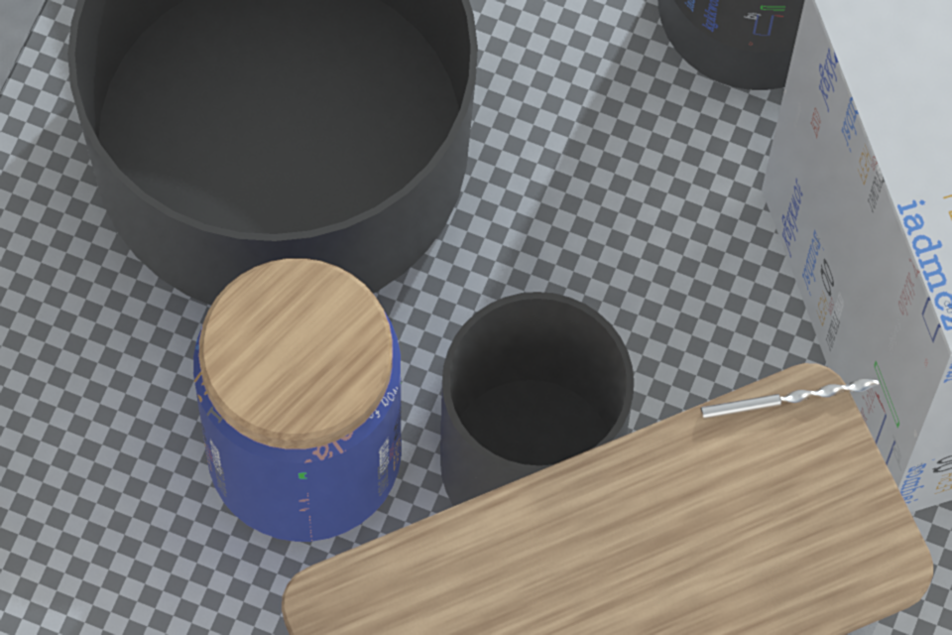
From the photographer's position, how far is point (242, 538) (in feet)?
5.15

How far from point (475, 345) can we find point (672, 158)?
0.532 feet

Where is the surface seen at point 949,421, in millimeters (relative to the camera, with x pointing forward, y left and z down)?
(1468, -186, 41)

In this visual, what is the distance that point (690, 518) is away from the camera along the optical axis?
1319mm

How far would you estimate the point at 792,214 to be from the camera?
5.193 ft

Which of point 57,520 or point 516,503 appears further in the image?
point 57,520

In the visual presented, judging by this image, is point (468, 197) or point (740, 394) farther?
point (468, 197)

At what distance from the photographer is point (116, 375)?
1.60m

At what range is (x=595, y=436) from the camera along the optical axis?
158.5 cm

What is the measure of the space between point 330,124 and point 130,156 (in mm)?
89

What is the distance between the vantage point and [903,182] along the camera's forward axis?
1412 millimetres

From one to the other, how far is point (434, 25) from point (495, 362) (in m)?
0.16

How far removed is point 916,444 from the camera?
58.41 inches

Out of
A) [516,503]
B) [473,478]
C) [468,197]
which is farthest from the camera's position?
[468,197]

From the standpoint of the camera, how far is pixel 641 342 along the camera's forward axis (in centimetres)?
160.5

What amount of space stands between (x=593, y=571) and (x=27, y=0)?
1.18m

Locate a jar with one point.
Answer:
[299,399]

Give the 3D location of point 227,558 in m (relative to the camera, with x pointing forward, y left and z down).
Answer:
(1.568, 0.104, 0.101)
